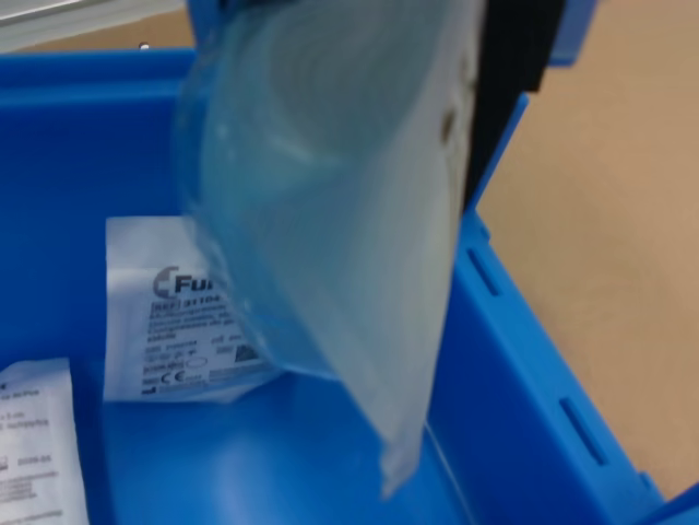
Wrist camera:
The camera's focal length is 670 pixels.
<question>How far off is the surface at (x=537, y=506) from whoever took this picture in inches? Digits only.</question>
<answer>8.0</answer>
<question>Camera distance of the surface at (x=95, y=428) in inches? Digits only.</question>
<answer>9.0</answer>
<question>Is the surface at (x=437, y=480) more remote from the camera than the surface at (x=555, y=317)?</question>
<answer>No.</answer>
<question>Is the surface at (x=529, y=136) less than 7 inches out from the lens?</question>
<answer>No.</answer>
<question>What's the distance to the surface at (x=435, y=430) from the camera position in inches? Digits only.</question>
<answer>9.9</answer>
